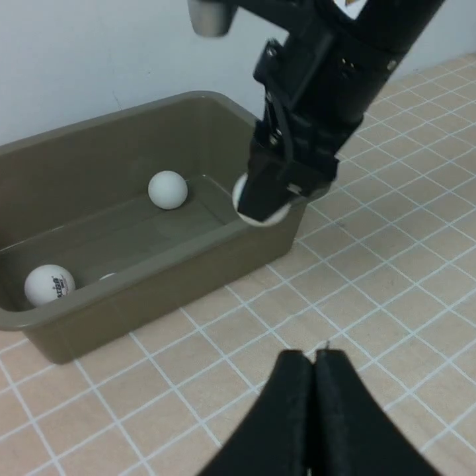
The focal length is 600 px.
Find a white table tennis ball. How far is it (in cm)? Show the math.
Location: (168, 187)
Endpoints: (148, 190), (187, 190)
Size in the image = 187 - 148 = 39 px
True size ≈ 4.0 cm
Depth = focal length × true size / size in the image = 600 × 4.0 / 39 = 61.5 cm
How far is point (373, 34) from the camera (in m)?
0.307
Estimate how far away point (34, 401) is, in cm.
46.1
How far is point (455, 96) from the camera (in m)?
0.908
